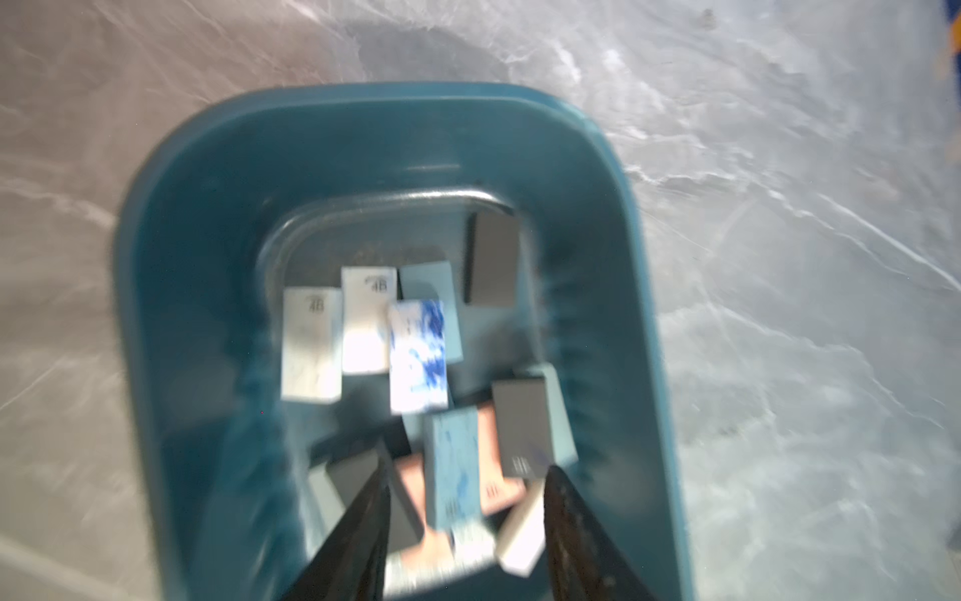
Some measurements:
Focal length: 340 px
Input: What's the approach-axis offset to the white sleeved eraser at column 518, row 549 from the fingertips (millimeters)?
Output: 30 mm
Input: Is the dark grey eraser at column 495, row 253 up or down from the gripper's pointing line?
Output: up
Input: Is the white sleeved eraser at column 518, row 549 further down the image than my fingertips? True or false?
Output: true
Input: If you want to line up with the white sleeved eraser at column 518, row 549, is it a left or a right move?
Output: right
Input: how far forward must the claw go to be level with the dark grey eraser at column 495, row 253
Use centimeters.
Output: 9 cm
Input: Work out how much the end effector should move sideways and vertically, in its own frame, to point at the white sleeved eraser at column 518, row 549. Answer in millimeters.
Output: right by 23 mm, down by 86 mm
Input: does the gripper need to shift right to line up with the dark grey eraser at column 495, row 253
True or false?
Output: true
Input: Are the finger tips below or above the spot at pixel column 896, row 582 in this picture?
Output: above
